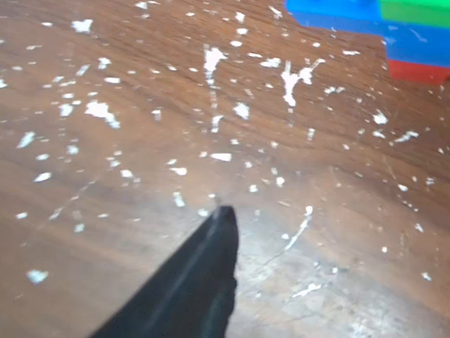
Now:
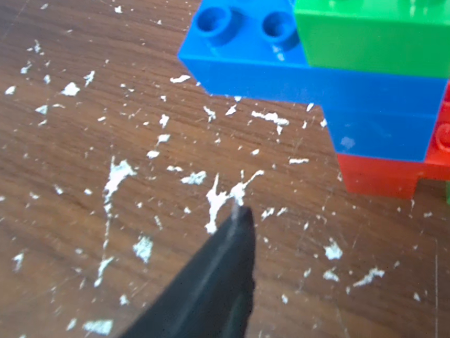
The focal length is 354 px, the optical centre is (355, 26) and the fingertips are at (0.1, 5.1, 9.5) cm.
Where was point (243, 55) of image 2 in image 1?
[333, 8]
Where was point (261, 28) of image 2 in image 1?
out of view
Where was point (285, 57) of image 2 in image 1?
[364, 12]
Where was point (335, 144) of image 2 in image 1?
[389, 53]
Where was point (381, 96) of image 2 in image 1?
[428, 41]
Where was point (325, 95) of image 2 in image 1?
[390, 33]
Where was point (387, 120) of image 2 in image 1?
[430, 47]
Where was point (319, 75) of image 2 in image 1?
[388, 24]
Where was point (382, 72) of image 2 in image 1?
[433, 26]
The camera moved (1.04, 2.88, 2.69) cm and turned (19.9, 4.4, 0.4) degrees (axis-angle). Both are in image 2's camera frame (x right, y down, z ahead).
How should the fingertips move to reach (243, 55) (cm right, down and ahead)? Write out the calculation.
In image 1: (333, 8)
Lens distortion: small
Corrected for the turn = (333, 8) rotated by (-19.9, -4.4, -0.4) degrees = (304, 135)
Disparity in y = 135 − 55 = 80 px
Pixels from centre = 135 − 26 = 109 px
Depth = (focal length × move down − pixels from centre × move ahead) ÷ disparity = (354 × 2.88 − 109 × 2.69) ÷ 80 = (1019.52 − 293.21) ÷ 80 = 726.31 ÷ 80 = 9.1 cm
Right of the camera = (x − centre x) × depth ÷ focal length = (243 − 355) × 9.1 ÷ 354 = -2.9 cm
Down from the camera = (y − centre y) × depth ÷ focal length = (55 − 26) × 9.1 ÷ 354 = 0.7 cm
From the fingertips = (right, down, depth) − fingertips = (-2.9, 0.7, 9.1) − (0.1, 5.1, 9.5) = (-3.0, -4.4, -0.4) cm
Between the fingers? no
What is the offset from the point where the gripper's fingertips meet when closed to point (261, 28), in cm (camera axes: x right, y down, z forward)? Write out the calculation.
In image 1: out of view, so can't triangulate
Estimated depth ≈ 8.7 cm
Right of the camera = (x − centre x) × depth ÷ focal length = (261 − 355) × 8.7 ÷ 354 = -2.3 cm
Down from the camera = (y − centre y) × depth ÷ focal length = (28 − 26) × 8.7 ÷ 354 = 0.0 cm
From the fingertips = (right, down, depth) − fingertips = (-2.3, 0.0, 8.7) − (0.1, 5.1, 9.5) = (-2.4, -5.1, -0.8) cm
Between the fingers? no
